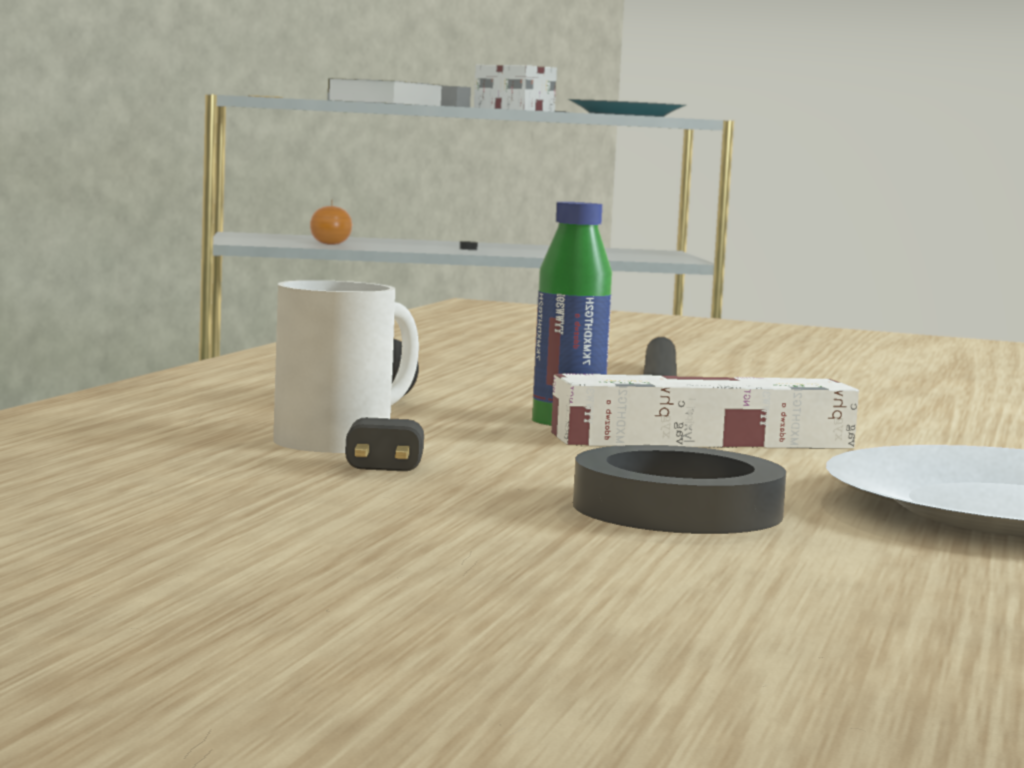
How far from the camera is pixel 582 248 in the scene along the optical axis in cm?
115.1

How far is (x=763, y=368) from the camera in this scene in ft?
4.933

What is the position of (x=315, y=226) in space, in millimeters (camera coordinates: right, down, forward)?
(-313, -251, 2874)

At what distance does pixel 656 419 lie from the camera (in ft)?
3.618

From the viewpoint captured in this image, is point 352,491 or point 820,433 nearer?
point 352,491

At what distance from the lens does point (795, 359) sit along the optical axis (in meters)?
1.575

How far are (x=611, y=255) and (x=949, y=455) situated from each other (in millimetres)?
1949

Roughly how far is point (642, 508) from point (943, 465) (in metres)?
0.241

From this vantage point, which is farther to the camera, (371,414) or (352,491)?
(371,414)

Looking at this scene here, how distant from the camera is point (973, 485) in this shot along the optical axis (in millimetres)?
1011

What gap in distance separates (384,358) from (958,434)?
1.349 feet

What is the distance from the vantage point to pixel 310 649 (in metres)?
0.654

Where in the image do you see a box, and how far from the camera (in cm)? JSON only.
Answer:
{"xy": [704, 411], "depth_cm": 110.8}

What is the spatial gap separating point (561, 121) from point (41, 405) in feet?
5.787

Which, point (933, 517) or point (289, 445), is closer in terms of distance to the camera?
point (933, 517)

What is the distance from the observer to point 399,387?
1.104 metres

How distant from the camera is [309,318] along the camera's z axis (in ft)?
3.368

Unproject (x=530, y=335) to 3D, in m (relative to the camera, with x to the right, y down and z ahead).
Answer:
(0.017, -0.045, 1.656)
